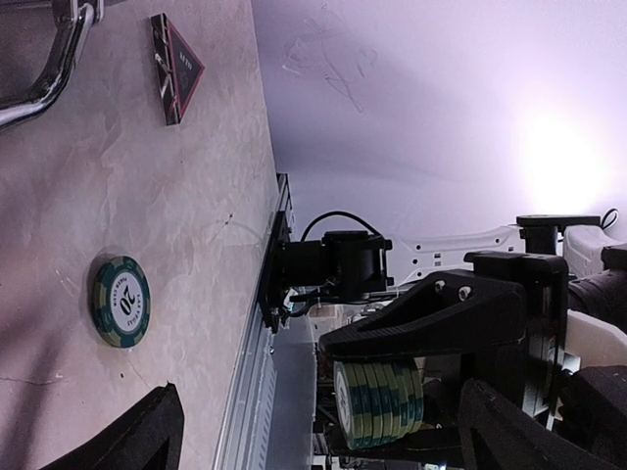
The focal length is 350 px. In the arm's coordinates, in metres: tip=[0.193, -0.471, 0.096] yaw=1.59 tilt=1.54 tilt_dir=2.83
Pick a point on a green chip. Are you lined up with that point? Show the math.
Green chip: pixel (120, 294)
Where the gripper would land if lowered straight down: (319, 406)
Gap right in the picture: about -0.005 m
Gap up in the picture: about 0.044 m
Picture right, in the arm's axes = (cos(yaw), sin(yaw)) = (cos(1.59), sin(1.59)) = (-0.019, 1.000)
Picture up, in the arm's axes = (-sin(yaw), cos(yaw)) = (-1.000, -0.019)
Move = gap right * picture right + gap up * picture up = -0.005 * (-0.019, 1.000) + 0.044 * (-1.000, -0.019) = (-0.044, -0.006) m
Goal = tip + move = (0.193, -0.471) + (-0.044, -0.006) = (0.149, -0.477) m
Length of the move = sqrt((-0.044)^2 + (-0.006)^2) = 0.044 m
Lined up (within 0.02 m)? 0.044 >= 0.02, so no
